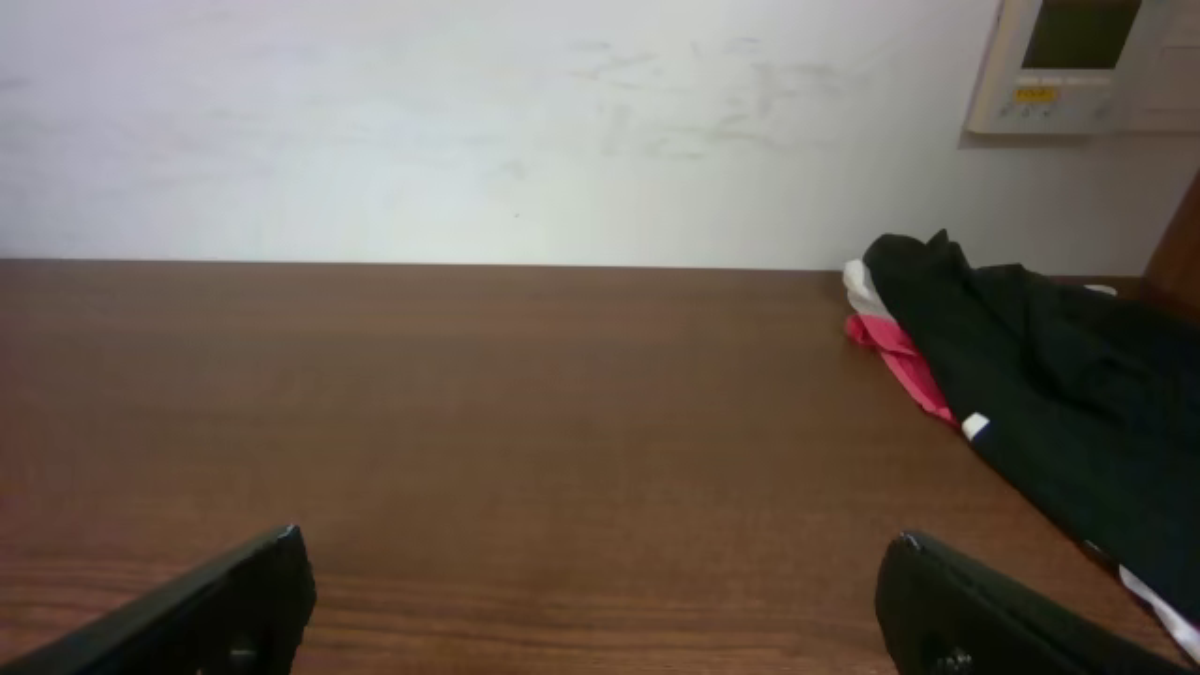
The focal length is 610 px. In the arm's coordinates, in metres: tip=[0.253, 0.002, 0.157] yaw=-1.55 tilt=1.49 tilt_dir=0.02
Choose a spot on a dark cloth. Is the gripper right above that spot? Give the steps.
Dark cloth: at (1056, 357)
Going straight down, the gripper lands: below the picture
Error right in the picture ≈ 0.312 m
Error up in the picture ≈ 0.284 m
Picture right, in the arm's axes = (cos(yaw), sin(yaw)) = (cos(-1.55), sin(-1.55)) = (0.021, -1.000)
Picture up, in the arm's axes = (-sin(yaw), cos(yaw)) = (1.000, 0.021)
Move = error right × picture right + error up × picture up = 0.312 × (0.021, -1.000) + 0.284 × (1.000, 0.021) = (0.291, -0.306) m
New position = tip + move = (0.253, 0.002) + (0.291, -0.306) = (0.544, -0.304) m
Distance to move = √(0.291² + (-0.306)²) = 0.422 m
Lined up (within 0.02 m)? 0.422 ≥ 0.02, so no
